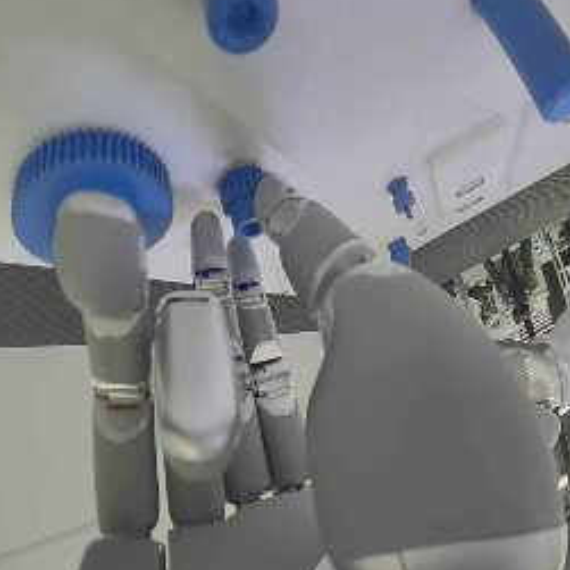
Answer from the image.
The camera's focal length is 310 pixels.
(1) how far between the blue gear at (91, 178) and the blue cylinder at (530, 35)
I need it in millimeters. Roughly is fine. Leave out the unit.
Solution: 129
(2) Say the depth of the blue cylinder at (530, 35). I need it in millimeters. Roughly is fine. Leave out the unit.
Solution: 53
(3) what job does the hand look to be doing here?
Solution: It seems to be handling toothed parts on a pale board, likely a gear assembly task.
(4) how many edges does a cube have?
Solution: A cube has 12 edges.
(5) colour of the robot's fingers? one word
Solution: Grey
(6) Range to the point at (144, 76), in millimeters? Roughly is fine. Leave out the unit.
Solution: 77
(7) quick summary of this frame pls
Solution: A robot hand with jointed fingers reaches toward blue gears and pegs on a white surface, with some cluttered equipment off to the right.
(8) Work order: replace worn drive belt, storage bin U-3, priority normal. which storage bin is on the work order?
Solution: The work order lists storage bin U-3.
